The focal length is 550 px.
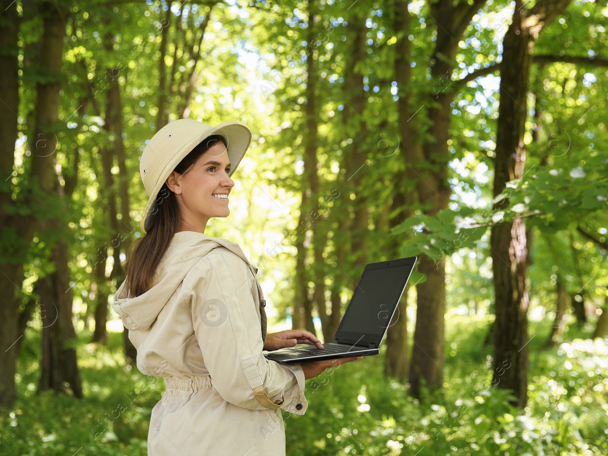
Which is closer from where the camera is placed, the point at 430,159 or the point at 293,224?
the point at 430,159

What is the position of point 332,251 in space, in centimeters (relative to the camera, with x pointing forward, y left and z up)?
(1194, -62, -52)

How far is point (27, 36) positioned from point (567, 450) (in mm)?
8378

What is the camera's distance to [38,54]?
279 inches

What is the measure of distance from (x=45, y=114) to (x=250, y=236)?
20.2 metres

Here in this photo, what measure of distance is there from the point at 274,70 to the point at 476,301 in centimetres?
3104

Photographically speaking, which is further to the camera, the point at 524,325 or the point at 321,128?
the point at 321,128

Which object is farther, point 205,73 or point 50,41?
point 205,73

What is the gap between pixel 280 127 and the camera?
45.7ft

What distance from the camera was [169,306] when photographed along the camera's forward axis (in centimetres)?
188

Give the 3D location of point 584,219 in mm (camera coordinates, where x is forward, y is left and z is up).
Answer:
(4833, -2472, 71)

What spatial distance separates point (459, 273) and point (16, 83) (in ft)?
89.5

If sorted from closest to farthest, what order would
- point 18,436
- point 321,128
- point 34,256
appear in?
point 18,436 < point 34,256 < point 321,128

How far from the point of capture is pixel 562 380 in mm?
9482

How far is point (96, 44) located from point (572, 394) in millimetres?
10035

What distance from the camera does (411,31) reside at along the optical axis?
27.2 ft

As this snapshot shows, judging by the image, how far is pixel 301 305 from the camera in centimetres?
1520

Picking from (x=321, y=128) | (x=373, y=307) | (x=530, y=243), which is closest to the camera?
(x=373, y=307)

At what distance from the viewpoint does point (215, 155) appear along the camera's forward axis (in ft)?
6.99

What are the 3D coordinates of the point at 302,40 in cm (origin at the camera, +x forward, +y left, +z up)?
(1073, 3, 369)

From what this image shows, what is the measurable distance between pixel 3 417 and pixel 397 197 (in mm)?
6176

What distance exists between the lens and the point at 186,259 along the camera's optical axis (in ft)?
6.14

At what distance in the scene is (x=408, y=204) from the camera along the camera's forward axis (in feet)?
27.2
